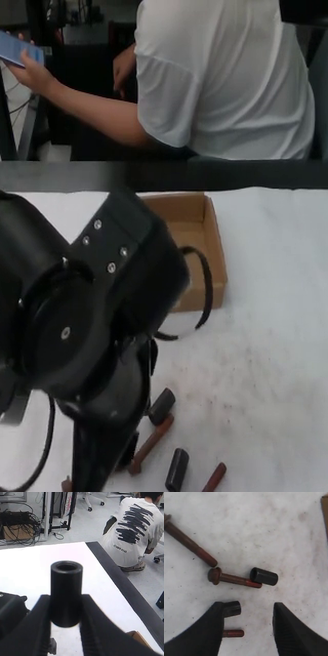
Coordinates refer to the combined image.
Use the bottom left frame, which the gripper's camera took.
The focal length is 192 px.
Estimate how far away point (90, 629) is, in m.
0.087
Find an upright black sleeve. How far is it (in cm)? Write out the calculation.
Position in the image: (66, 593)
Edge pixels: (64, 627), (67, 561)
Apparent size = √((67 - 64)² + (627 - 561)²) = 66 px
Actual size ≈ 3.8 cm
Depth = focal length · actual size / apparent size = 192 · 3.8 / 66 = 11.1 cm
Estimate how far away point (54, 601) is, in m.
0.107
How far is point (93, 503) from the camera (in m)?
3.182
